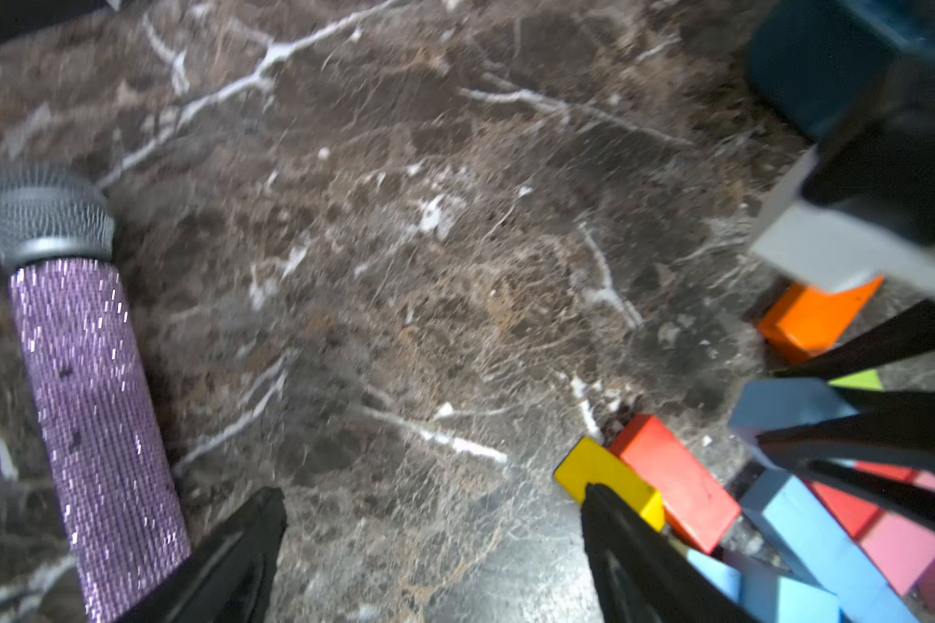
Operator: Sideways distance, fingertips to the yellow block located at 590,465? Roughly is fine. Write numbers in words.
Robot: Three inches right
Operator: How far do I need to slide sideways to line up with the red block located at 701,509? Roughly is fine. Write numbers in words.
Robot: Five inches right
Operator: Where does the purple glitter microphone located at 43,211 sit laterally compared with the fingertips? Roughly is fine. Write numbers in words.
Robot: Seven inches left
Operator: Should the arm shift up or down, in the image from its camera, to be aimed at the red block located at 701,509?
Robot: Down
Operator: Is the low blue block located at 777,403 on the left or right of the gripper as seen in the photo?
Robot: Right
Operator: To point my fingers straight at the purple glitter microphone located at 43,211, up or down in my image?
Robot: Up
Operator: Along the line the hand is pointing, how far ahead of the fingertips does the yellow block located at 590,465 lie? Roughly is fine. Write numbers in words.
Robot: Three inches
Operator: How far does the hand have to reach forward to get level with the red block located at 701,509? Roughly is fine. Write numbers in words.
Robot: Two inches
